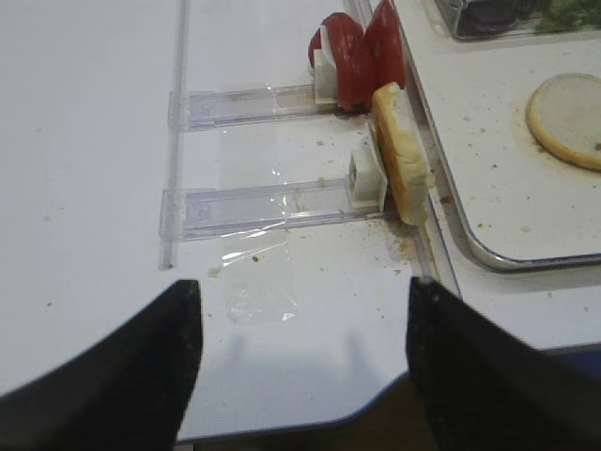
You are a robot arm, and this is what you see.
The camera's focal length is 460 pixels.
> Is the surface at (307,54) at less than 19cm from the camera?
No
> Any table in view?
Yes
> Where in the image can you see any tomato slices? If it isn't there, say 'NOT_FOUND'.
(362,58)
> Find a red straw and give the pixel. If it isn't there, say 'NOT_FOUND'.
NOT_FOUND
